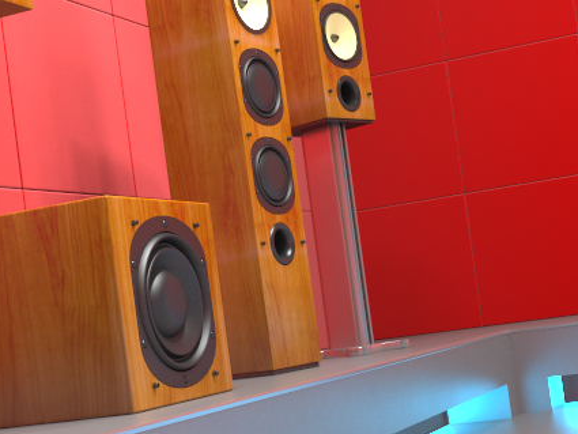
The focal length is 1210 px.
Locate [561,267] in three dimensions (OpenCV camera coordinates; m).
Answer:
(0.98, 0.18, 4.30)

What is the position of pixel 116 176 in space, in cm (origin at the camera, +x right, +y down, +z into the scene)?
(-45, -11, 321)

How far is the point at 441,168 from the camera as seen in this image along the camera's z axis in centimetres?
450

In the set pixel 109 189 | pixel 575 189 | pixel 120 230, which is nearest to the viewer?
pixel 120 230

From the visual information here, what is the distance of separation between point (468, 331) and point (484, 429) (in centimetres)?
87

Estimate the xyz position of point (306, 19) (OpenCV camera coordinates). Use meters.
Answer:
(0.05, -0.53, 3.29)

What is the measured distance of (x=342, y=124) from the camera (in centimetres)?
335

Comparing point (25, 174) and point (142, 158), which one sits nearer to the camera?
point (25, 174)

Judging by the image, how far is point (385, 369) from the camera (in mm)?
2551

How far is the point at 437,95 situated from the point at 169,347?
8.61ft

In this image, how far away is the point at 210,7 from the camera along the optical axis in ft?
9.19

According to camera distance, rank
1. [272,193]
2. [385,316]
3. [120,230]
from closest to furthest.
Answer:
1. [120,230]
2. [272,193]
3. [385,316]

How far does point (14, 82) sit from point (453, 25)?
2.09 metres

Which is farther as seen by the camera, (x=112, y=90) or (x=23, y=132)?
(x=112, y=90)

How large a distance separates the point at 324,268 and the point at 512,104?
137 centimetres

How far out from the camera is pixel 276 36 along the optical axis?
9.64ft

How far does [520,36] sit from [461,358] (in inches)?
67.2

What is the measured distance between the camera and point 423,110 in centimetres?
453

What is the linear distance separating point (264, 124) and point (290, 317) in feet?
1.49

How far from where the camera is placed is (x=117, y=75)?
10.8 ft

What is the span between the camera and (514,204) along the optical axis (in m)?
4.38

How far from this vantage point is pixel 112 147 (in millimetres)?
3214

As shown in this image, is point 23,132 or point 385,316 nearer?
point 23,132
